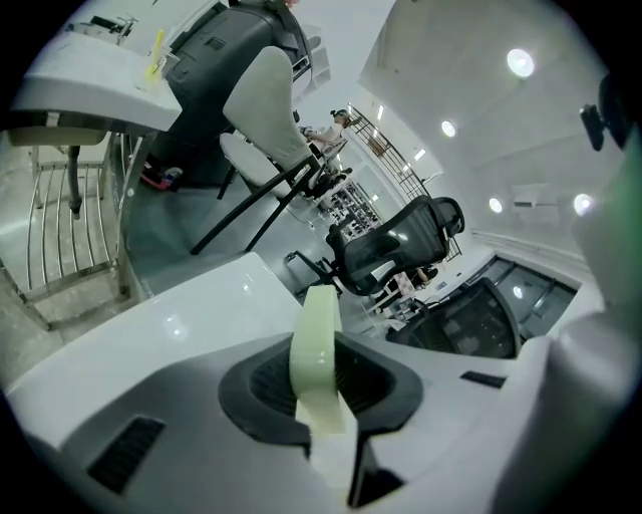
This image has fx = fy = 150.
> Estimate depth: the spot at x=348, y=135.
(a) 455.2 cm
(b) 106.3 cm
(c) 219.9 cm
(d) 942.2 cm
a
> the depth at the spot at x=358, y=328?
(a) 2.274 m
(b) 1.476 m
b
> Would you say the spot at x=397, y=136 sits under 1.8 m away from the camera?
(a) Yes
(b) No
b
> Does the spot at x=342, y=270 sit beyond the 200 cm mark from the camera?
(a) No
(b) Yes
a
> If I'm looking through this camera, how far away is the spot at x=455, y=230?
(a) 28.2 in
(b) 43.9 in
a
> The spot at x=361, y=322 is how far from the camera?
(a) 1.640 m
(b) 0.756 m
a
